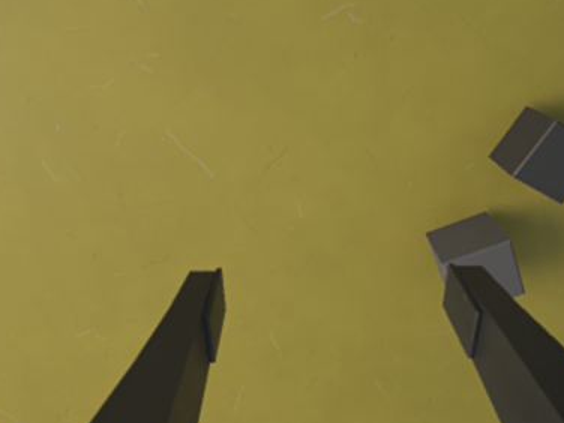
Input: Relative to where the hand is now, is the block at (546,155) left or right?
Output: right
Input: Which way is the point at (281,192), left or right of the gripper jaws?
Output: left
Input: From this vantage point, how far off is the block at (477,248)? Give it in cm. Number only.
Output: 24.1
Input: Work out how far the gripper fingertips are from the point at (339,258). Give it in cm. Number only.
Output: 16.4
